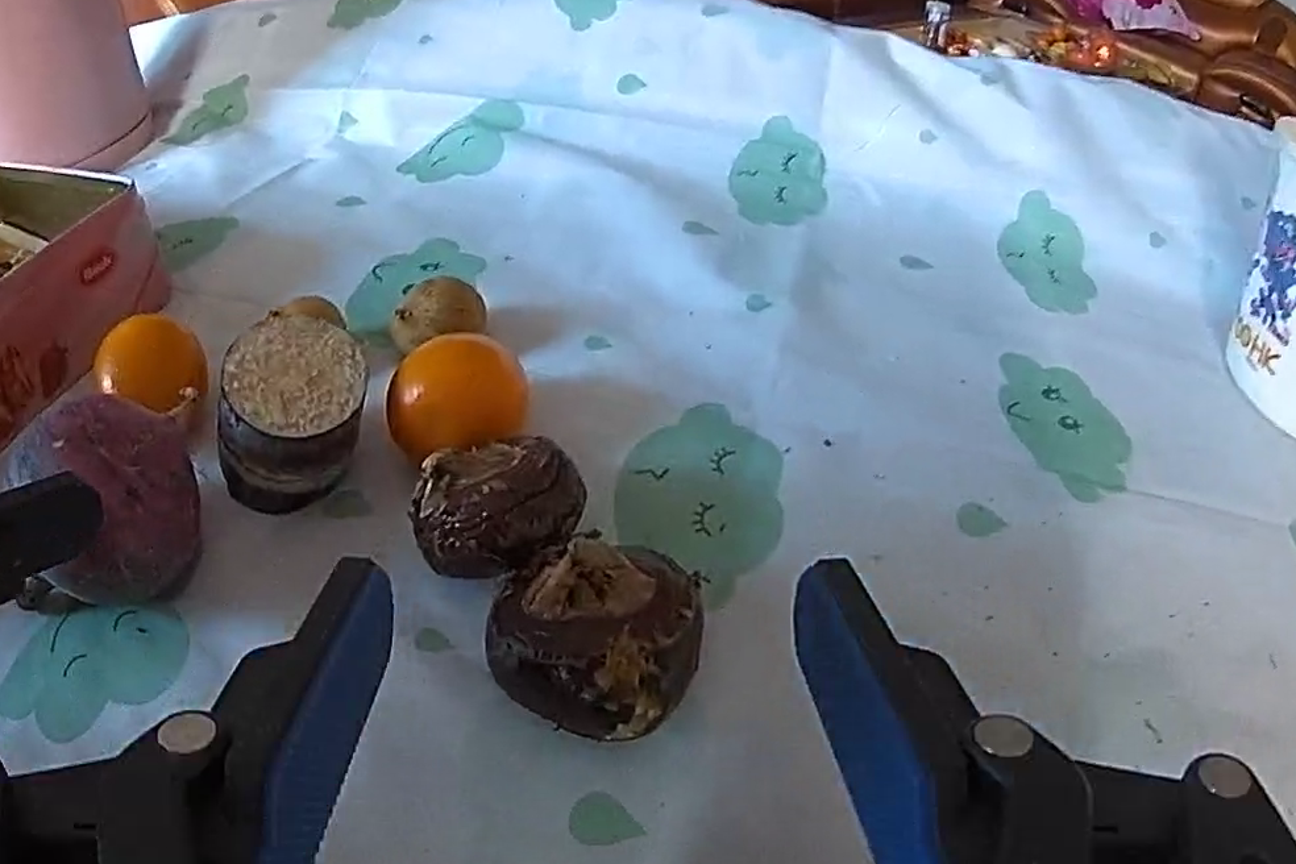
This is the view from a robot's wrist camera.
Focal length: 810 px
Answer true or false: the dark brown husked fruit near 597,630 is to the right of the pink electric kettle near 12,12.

true

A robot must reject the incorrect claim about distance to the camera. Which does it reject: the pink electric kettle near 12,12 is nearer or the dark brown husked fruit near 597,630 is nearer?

the pink electric kettle is nearer

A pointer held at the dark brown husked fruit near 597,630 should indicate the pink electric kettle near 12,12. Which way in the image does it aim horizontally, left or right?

left

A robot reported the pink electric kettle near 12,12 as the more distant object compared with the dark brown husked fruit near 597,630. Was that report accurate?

yes

